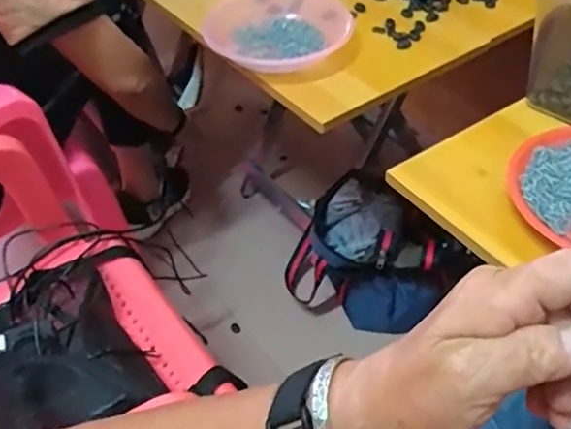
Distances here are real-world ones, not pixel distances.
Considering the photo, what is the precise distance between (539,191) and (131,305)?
1.657ft

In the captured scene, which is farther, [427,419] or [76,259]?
[76,259]

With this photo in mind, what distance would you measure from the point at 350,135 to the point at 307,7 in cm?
48.1

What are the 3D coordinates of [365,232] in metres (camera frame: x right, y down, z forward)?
(0.141, 0.032, 1.016)

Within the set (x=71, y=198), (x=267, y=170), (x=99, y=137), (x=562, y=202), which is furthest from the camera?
(x=267, y=170)

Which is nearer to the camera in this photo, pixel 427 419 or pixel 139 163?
pixel 427 419

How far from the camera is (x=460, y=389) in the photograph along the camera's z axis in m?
0.221

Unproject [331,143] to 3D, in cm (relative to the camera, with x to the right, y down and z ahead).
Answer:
(10.5, -15.9, 134.0)

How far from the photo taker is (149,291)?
2.550 feet

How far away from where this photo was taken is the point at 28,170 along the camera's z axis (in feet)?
2.540

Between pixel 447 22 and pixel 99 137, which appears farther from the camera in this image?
pixel 99 137

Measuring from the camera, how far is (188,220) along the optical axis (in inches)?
52.69

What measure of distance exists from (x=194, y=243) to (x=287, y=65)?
625 millimetres

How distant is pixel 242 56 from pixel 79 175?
35.3 cm

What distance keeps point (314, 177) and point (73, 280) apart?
701 mm

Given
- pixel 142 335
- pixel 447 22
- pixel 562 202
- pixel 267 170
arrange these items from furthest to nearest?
pixel 267 170 > pixel 447 22 > pixel 142 335 > pixel 562 202

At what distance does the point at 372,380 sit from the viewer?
262 mm

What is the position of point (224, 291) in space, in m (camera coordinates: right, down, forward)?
(-0.123, 0.157, 1.207)

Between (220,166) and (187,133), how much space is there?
14.2cm

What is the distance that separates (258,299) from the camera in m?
1.201

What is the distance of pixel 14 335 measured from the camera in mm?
705

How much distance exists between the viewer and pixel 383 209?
1.011 m

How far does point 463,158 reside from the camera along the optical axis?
62.0 centimetres
